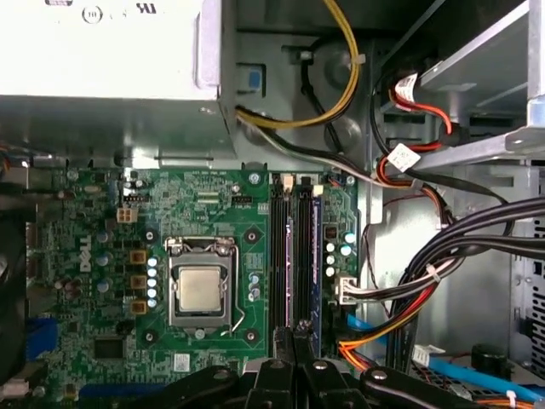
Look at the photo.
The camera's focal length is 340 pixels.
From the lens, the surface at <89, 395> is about 23.8 centimetres away.
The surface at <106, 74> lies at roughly 10.7 centimetres from the camera.
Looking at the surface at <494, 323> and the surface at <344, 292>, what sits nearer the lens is the surface at <344, 292>.
